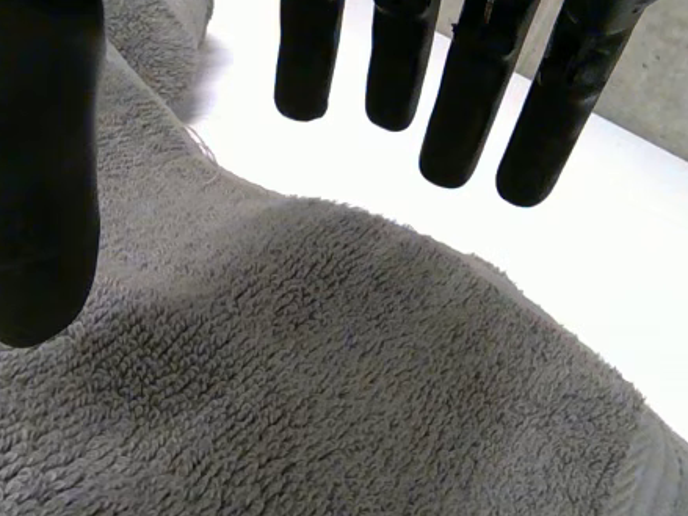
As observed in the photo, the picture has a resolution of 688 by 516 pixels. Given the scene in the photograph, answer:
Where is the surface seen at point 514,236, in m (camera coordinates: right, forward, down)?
(0.106, 0.395, -0.014)

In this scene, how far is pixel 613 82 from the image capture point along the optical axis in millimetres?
598

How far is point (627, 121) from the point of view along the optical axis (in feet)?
1.972

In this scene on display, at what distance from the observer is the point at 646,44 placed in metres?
0.575

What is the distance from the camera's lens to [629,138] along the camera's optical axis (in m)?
0.581

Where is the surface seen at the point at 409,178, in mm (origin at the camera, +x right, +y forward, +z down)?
(42, 409, -52)

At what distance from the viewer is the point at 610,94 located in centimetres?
60.2

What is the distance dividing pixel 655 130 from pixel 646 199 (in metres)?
0.136

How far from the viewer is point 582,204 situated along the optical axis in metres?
0.449

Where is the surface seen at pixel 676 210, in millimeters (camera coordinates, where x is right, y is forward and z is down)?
(254, 489, -36)

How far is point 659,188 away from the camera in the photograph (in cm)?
51.1

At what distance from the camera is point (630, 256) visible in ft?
1.367

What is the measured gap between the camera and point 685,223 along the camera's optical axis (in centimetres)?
47.7
